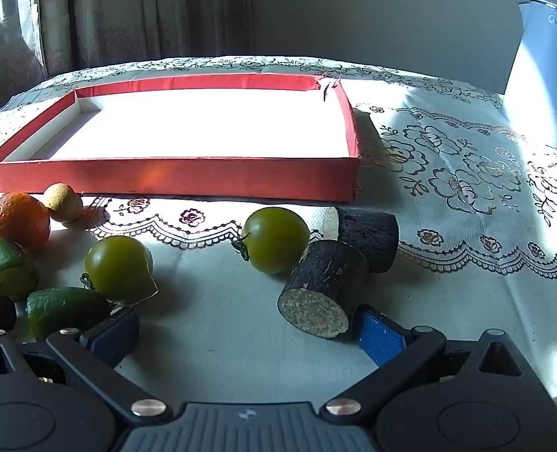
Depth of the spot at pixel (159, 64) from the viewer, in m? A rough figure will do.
Looks like 0.54 m.
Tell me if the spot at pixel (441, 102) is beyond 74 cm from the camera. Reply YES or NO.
NO
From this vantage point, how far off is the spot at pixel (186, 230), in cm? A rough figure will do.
Roughly 20 cm.
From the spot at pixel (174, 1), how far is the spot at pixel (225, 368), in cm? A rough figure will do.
Approximately 101 cm.
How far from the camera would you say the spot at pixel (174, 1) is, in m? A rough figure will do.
It's about 0.78 m away.
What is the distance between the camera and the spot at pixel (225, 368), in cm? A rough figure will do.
That's 14 cm.
